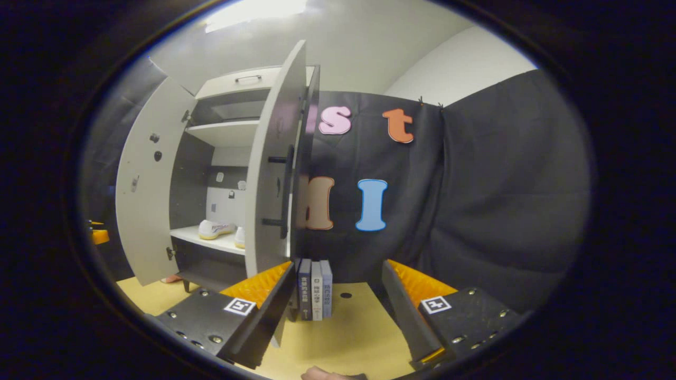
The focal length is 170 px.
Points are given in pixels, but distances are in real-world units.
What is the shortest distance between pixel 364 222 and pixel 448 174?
2.082 ft

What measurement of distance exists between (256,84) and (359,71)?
2006 mm

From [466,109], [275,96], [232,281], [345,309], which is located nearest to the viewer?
[275,96]

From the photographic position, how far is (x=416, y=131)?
980 millimetres

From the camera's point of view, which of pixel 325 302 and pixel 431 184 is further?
pixel 431 184

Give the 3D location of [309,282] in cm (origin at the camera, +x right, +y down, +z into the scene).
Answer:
(-10.3, 35.3, 51.9)

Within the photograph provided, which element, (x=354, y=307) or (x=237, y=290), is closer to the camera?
(x=237, y=290)

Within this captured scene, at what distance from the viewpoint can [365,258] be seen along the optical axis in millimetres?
953

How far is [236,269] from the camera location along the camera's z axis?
585mm

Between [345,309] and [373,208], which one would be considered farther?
[373,208]

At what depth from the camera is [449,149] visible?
0.899 m

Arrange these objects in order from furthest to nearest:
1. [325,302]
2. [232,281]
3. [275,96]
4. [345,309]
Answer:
[345,309] > [325,302] > [232,281] > [275,96]

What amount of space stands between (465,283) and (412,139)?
103.0cm

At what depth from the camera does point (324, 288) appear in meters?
0.547

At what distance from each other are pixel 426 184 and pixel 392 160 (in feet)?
0.879

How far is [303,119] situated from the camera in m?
0.464

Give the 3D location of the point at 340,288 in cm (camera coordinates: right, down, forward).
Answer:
(1.1, 63.9, 86.7)

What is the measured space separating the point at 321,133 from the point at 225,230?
80.1 centimetres

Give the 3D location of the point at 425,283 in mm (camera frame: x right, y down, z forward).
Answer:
(61, 72, 93)

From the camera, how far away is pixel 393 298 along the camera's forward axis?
0.101 meters

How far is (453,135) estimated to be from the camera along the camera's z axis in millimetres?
865

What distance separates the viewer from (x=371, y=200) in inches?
38.00

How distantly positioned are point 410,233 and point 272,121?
98.8cm
